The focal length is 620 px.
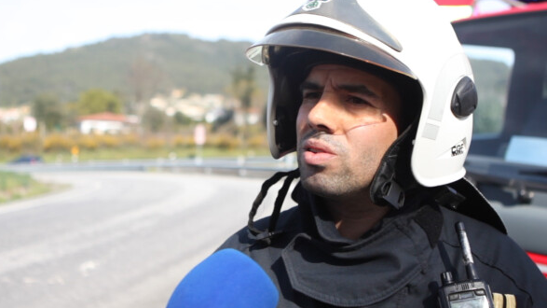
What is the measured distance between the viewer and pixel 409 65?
68.4 inches

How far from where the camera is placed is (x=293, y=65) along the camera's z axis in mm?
2320

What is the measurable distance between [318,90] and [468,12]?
6.82 feet

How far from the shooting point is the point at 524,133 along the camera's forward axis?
11.1ft

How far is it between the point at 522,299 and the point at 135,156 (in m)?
54.7

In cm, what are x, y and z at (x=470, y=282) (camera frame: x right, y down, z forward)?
(48, 31, 148)

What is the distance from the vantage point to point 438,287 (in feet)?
5.08

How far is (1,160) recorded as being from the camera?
158ft

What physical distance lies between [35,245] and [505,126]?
21.8ft

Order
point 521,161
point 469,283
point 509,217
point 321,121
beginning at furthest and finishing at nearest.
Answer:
point 521,161, point 509,217, point 321,121, point 469,283

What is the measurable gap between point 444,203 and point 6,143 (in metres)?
54.7

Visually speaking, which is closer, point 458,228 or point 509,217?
point 458,228

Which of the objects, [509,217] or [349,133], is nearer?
[349,133]

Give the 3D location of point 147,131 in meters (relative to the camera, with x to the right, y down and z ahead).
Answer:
(-15.30, -2.77, 75.32)

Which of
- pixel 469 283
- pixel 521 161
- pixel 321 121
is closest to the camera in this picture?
pixel 469 283

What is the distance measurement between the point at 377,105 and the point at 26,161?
159 ft

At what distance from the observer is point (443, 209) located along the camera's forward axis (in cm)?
184

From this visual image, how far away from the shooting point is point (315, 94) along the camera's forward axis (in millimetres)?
1936

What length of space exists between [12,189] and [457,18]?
15.2 m

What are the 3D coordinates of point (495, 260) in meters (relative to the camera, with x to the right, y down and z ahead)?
(0.58, 0.28, 1.61)

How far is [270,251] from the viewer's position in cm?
183

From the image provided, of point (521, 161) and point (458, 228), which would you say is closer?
point (458, 228)

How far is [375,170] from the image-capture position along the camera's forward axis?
5.96ft
